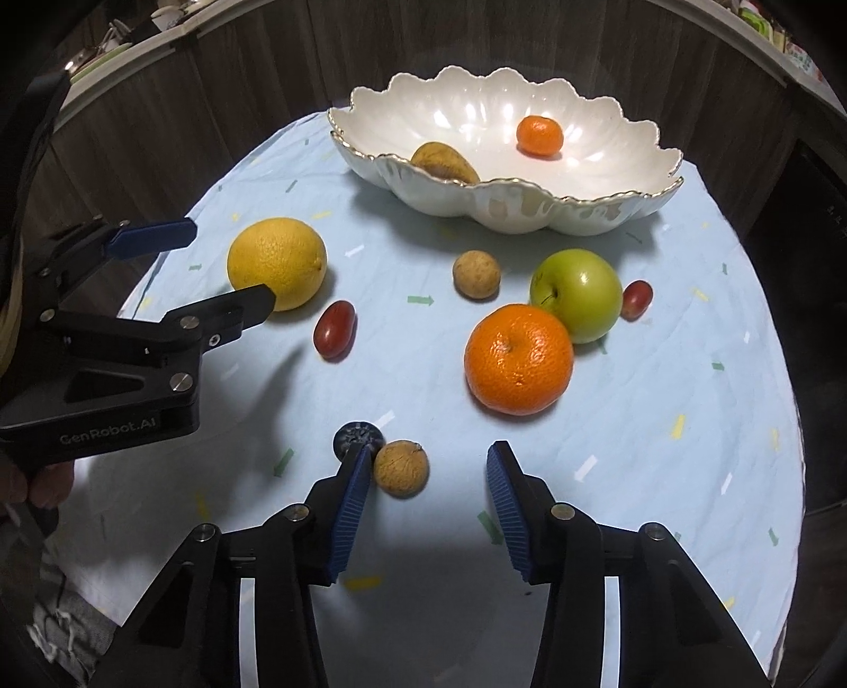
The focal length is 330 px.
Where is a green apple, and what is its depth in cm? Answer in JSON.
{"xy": [575, 285], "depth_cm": 13.2}
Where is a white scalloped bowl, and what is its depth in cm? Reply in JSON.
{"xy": [610, 175], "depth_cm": 22.2}
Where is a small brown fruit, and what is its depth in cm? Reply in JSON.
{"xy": [401, 467], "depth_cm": 12.0}
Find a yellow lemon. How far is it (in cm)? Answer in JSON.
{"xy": [280, 254], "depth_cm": 14.5}
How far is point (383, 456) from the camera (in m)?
0.123
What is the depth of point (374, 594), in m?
0.109
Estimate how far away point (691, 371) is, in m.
0.146
